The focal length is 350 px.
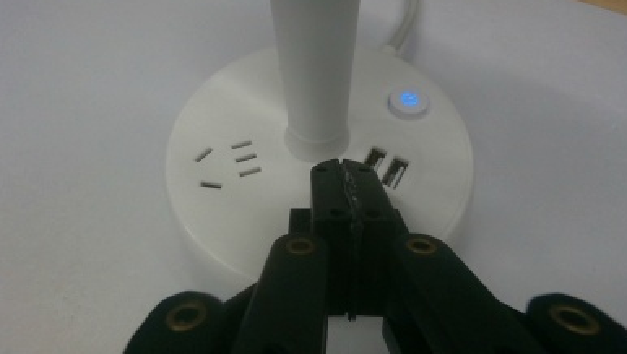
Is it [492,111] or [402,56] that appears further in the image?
[402,56]

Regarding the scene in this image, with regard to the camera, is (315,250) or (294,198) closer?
(315,250)

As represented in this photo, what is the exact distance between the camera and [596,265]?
0.139 meters

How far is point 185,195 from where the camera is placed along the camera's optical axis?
0.396 feet

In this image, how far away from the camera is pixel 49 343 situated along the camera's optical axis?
123 mm

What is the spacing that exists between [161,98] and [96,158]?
4.4 centimetres

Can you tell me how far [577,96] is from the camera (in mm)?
185

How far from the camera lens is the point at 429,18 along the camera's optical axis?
0.218m

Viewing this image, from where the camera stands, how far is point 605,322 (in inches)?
2.20

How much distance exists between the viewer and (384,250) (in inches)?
3.06

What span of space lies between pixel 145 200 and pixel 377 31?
16.0 centimetres

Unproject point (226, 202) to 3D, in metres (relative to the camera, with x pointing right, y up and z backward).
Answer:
(-0.030, -0.009, -0.119)

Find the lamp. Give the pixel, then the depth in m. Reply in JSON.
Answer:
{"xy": [319, 67], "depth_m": 0.077}

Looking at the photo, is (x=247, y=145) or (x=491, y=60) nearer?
(x=247, y=145)

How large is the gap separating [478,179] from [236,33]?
15.8 cm

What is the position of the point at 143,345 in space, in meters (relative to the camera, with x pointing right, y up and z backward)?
(-0.025, -0.025, -0.051)

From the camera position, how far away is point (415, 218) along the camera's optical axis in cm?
11.6

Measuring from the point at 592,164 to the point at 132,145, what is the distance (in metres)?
0.215
